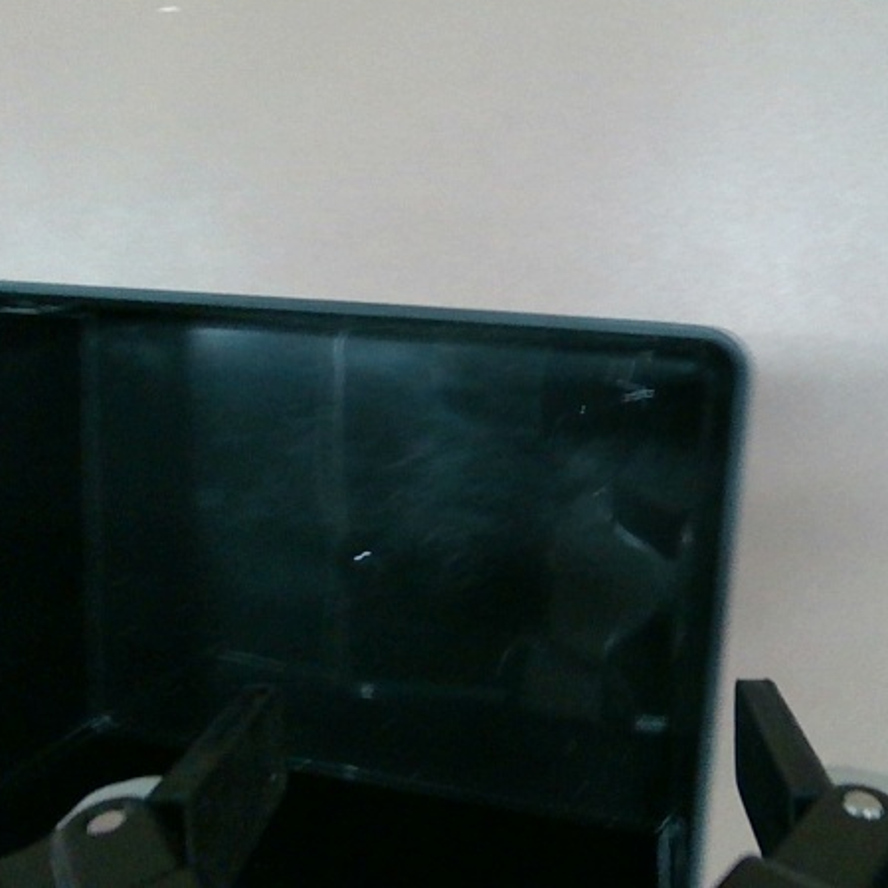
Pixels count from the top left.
Centering the tool tip on the box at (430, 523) calls for a sideways translation of 4.7 centimeters to the left.
The approach depth from the fingertips to the box is about 18.7 centimeters.
